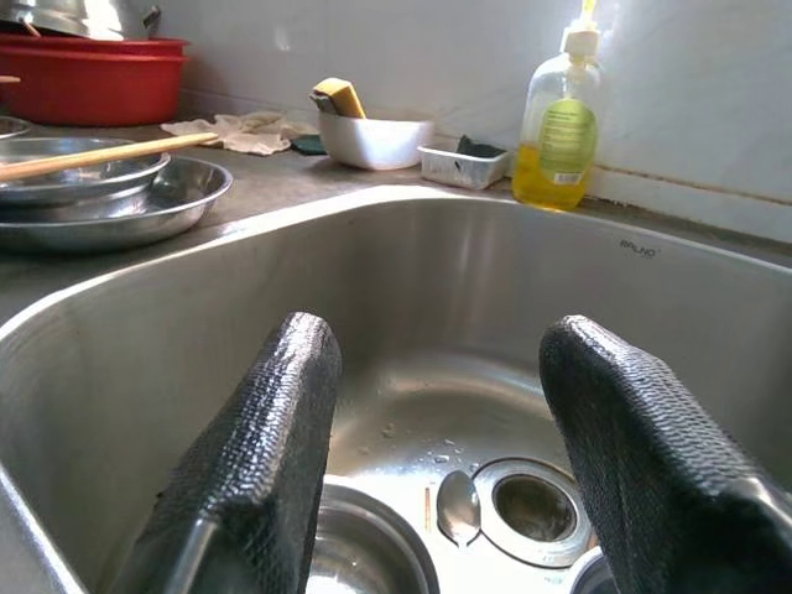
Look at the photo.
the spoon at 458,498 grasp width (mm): 35
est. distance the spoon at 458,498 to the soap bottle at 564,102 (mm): 351
